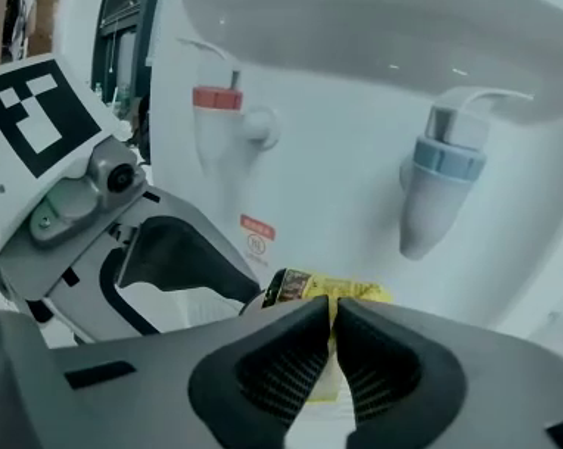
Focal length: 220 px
line length the blue tap near (x=439, y=183) to the white dispenser near (x=447, y=30) = 0.083 metres
line length the spot at pixel (x=332, y=250) to the spot at pixel (x=274, y=27) = 0.165 metres
line length the spot at pixel (x=210, y=139) to the spot at pixel (x=296, y=102) = 0.062 metres
line length the spot at pixel (x=238, y=33) to the spot at pixel (x=463, y=255) = 0.214 metres
depth of the spot at pixel (x=332, y=250) = 0.172 metres
